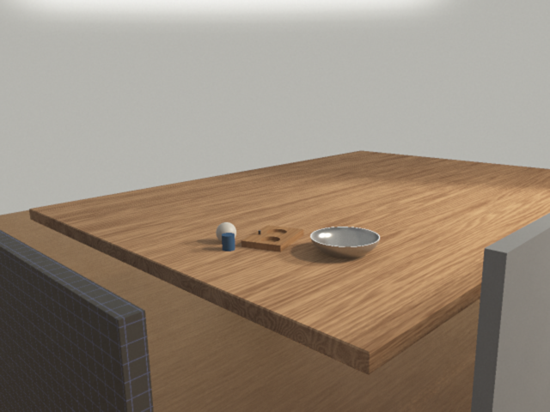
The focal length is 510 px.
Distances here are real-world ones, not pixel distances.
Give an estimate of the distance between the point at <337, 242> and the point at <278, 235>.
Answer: 114 millimeters.
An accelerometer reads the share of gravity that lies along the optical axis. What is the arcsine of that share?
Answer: 14 deg.
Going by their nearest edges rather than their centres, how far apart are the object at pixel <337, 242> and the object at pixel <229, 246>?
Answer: 141 millimeters.
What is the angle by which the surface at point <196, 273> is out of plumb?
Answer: 89 deg.
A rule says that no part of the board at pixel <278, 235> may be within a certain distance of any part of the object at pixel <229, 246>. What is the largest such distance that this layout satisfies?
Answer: 14 millimeters.
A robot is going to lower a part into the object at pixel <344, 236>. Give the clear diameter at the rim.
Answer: 121 millimeters.
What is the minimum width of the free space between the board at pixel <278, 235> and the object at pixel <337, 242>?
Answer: 50 millimeters.
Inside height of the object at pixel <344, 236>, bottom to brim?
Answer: 29 millimeters.
